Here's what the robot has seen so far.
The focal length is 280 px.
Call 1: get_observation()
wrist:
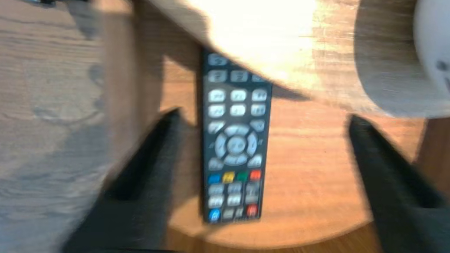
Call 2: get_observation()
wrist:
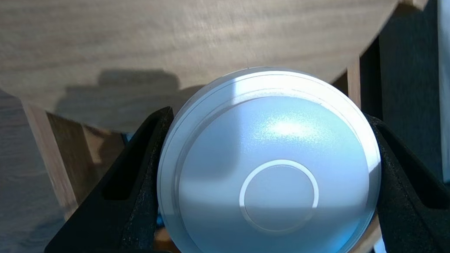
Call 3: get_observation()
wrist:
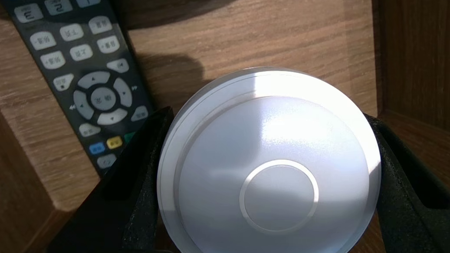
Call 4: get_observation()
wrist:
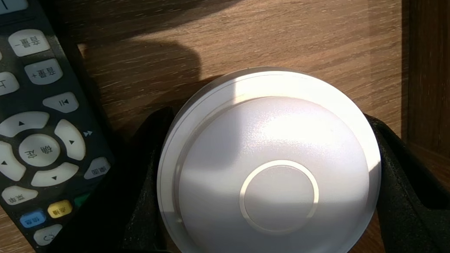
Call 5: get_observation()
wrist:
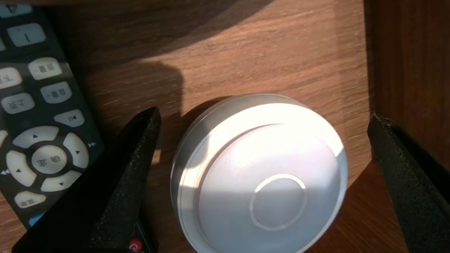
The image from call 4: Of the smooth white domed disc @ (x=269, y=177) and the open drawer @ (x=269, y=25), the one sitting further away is the open drawer.
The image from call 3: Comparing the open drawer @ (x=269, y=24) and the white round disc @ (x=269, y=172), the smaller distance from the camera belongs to the white round disc.
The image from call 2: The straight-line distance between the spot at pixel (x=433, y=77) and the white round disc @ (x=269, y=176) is 58.1 centimeters.
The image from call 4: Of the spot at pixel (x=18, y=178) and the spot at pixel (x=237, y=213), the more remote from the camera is the spot at pixel (x=18, y=178).
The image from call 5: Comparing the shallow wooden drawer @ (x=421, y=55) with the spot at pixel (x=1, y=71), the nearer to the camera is the spot at pixel (x=1, y=71).
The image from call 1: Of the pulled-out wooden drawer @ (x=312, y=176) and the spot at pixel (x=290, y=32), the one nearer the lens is the spot at pixel (x=290, y=32).
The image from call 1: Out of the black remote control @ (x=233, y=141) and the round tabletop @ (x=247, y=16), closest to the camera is the round tabletop.
